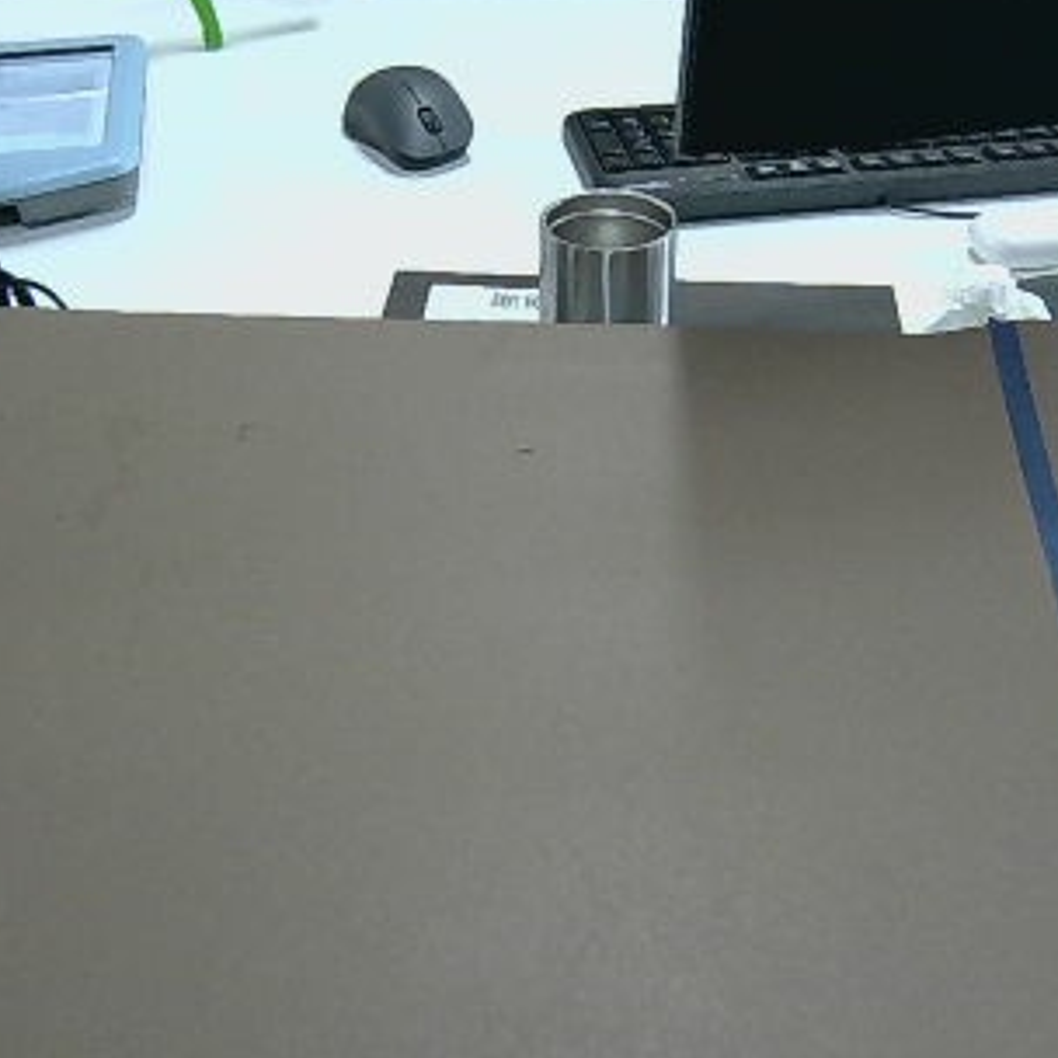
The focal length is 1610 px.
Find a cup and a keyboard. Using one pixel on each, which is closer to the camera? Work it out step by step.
Cup: pixel (607, 241), depth ≈ 68.1 cm
Keyboard: pixel (621, 147), depth ≈ 97.2 cm
Comparison: 68.1 < 97.2
Closer: cup
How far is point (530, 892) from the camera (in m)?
0.400
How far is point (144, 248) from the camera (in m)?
0.897
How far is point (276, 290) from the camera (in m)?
0.861
